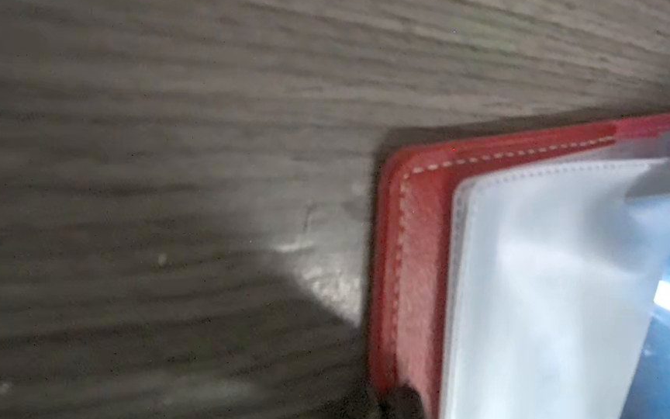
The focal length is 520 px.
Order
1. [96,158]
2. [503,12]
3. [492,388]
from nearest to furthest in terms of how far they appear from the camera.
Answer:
1. [96,158]
2. [503,12]
3. [492,388]

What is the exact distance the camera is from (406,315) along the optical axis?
91 mm

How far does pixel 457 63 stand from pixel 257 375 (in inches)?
2.19

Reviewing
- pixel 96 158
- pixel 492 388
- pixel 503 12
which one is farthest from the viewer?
pixel 492 388

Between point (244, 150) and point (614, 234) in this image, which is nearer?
point (244, 150)

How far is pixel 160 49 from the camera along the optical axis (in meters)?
0.060

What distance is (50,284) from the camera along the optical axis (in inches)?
2.54

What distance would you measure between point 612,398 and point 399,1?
96 mm

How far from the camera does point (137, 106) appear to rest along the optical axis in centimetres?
6.2

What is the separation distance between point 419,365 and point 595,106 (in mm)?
60

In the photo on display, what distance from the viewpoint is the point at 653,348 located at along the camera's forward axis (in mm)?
114

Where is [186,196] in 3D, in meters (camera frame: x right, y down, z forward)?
(-0.019, -0.002, 0.069)

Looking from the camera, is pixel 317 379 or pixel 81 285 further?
pixel 317 379

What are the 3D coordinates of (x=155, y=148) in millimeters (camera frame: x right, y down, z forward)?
(-22, -7, 64)

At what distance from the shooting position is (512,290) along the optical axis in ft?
0.322

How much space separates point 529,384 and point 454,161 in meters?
0.049

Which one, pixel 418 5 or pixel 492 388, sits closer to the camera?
pixel 418 5

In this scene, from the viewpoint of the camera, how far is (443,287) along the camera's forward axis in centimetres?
9.3

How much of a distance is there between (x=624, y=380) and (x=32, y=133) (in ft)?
0.397

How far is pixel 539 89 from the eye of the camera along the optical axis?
3.66 inches

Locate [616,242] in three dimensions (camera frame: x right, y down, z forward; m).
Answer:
(0.058, 0.006, 0.105)

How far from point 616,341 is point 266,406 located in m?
0.076

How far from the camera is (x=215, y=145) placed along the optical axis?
0.222ft
